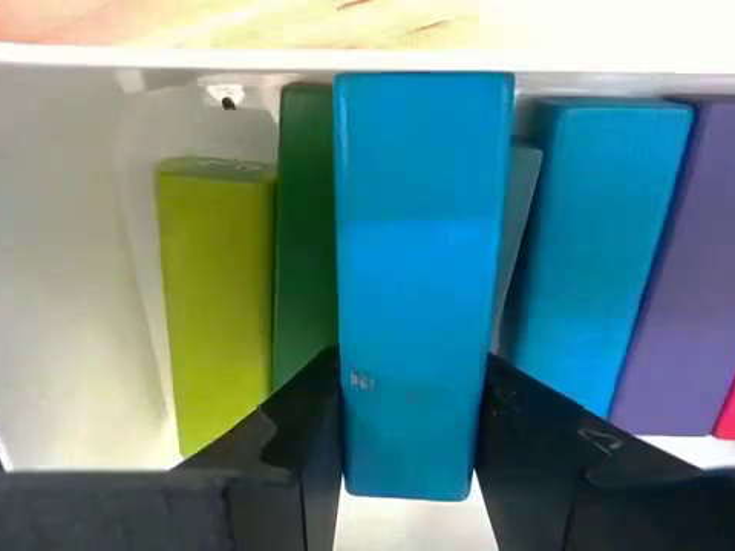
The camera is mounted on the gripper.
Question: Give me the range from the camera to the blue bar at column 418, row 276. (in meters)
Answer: ~0.076 meters

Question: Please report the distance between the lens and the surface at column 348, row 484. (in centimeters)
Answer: ~9.1 centimeters

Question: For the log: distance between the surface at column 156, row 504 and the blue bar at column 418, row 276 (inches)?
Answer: ~1.9 inches

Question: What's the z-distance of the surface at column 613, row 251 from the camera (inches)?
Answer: ~3.8 inches

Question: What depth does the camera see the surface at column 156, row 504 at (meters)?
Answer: ~0.035 meters

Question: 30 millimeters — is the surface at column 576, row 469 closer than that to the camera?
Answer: No

